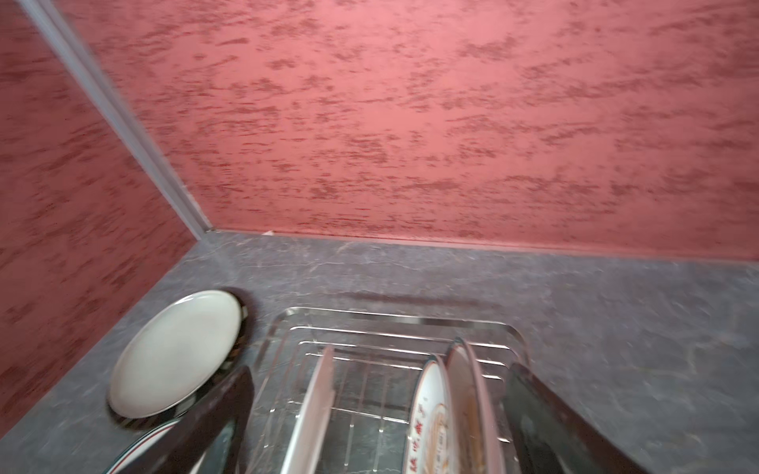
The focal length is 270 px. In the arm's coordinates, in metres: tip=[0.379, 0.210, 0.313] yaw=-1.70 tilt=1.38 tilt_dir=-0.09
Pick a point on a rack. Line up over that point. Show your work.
Rack: pixel (383, 346)
Where the gripper would land: below the image
Error right in the image ≈ -0.042 m
Error up in the image ≈ 0.182 m
Image right, in the arm's axes = (cos(yaw), sin(yaw)) = (cos(-1.70), sin(-1.70)) = (-0.129, -0.992)
Image up, in the arm's axes = (-sin(yaw), cos(yaw)) = (0.992, -0.129)
Move = error right * image right + error up * image up = -0.042 * (-0.129, -0.992) + 0.182 * (0.992, -0.129) = (0.186, 0.018) m
New position = tip + move = (0.379, 0.210) + (0.186, 0.018) = (0.565, 0.228) m
Distance to move = sqrt(0.186^2 + 0.018^2) = 0.187 m
Lined up before the move (within 0.02 m)? 0.187 >= 0.02, so no
